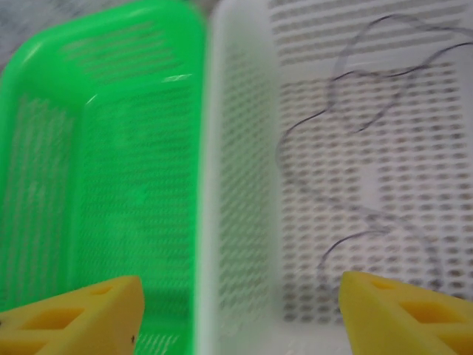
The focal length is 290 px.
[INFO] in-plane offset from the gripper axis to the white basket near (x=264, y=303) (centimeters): right: 2.6, down: 15.5
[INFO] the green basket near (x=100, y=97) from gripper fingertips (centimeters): 40.0
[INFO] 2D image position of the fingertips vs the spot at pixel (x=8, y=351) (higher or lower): higher
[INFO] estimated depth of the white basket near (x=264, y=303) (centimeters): 27.6
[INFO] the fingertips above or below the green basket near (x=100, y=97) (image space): below
